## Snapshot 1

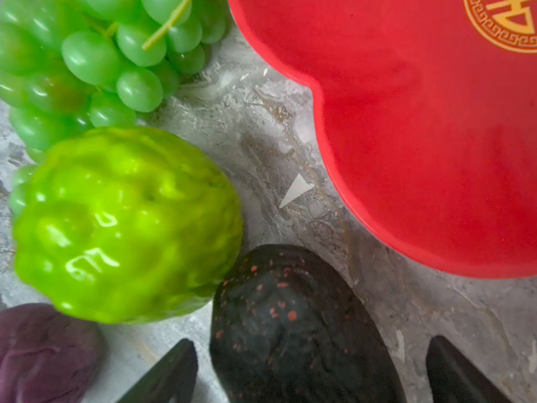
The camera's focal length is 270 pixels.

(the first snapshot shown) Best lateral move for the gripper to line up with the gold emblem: right.
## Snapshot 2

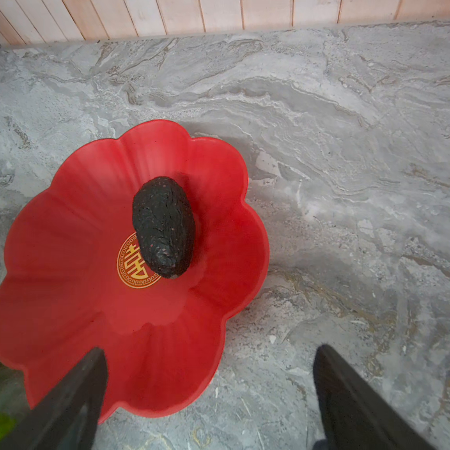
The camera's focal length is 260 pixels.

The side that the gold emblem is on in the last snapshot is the left.
